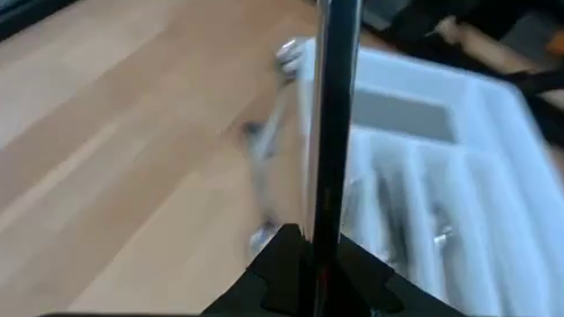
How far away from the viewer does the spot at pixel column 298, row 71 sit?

464 millimeters

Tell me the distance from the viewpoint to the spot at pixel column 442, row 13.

532 millimeters

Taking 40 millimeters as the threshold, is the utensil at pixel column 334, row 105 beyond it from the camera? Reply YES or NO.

YES

